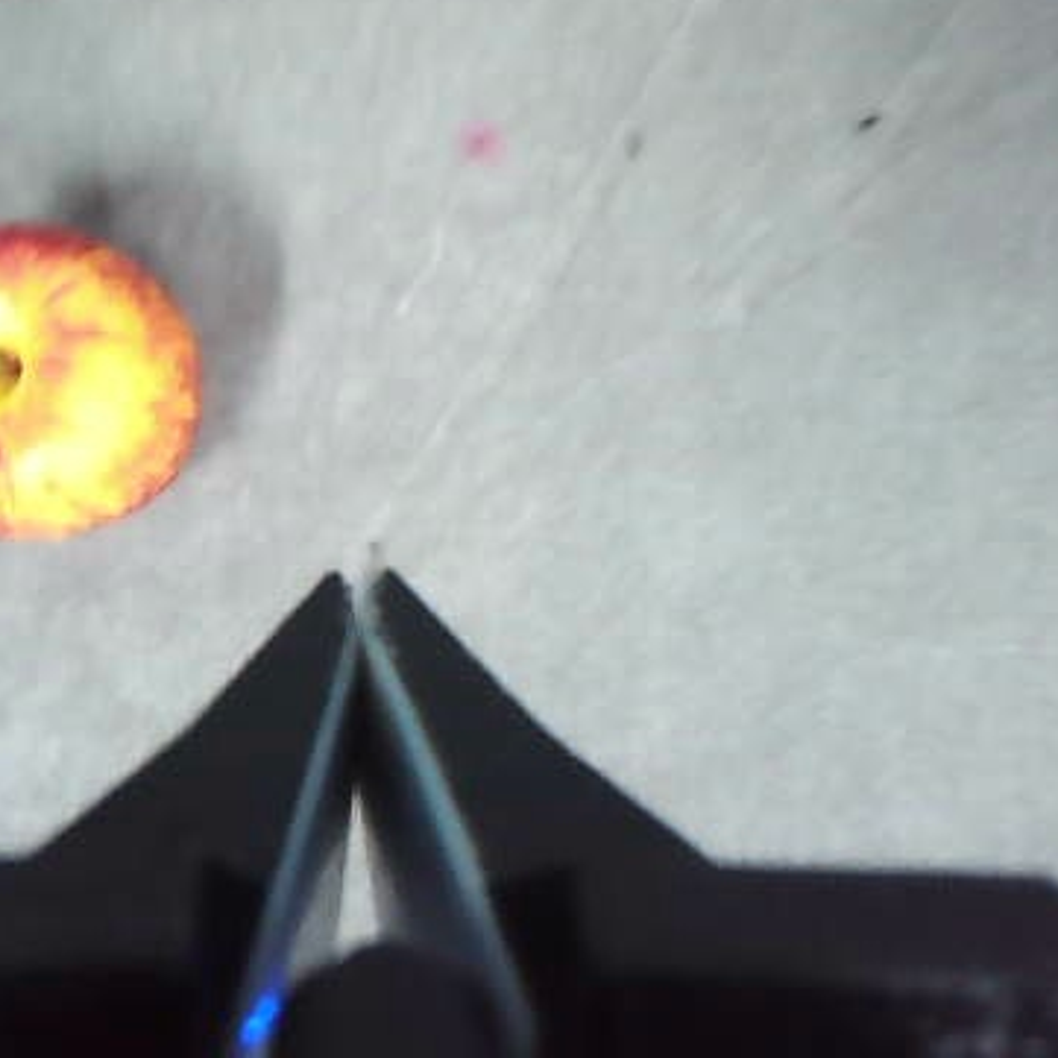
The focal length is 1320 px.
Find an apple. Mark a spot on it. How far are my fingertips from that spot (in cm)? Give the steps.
Where the fingertips would meet: at (364, 605), depth ≈ 13.4 cm
Apple: at (27, 382), depth ≈ 29.2 cm
Ahead = object depth − fingertip depth = 29.2 − 13.4 = 15.8 cm
Right of the fingertips ≈ -7.5 cm
Down from the fingertips ≈ -1.9 cm
Total distance = √(ahead² + right² + down²) = √(15.8² + (-7.5)² + (-1.9)²) = 17.6 cm
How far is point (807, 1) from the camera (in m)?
0.316
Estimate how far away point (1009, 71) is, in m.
0.304
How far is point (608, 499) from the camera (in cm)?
32.1
